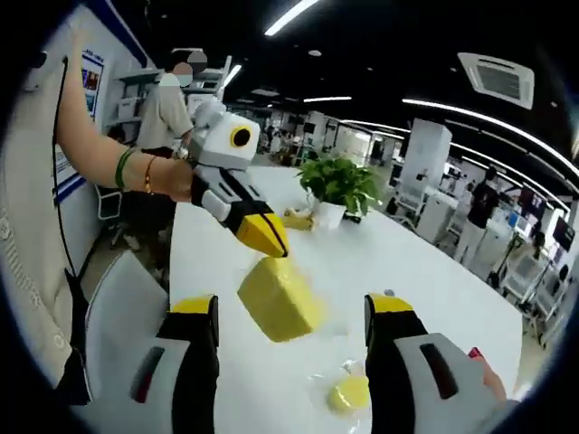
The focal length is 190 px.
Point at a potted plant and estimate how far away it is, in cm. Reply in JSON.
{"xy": [342, 185], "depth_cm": 75.7}
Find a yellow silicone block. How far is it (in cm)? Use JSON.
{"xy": [274, 293], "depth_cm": 17.0}
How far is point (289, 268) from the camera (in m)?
0.184
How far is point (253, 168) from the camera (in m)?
1.805
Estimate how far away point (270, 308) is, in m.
0.172
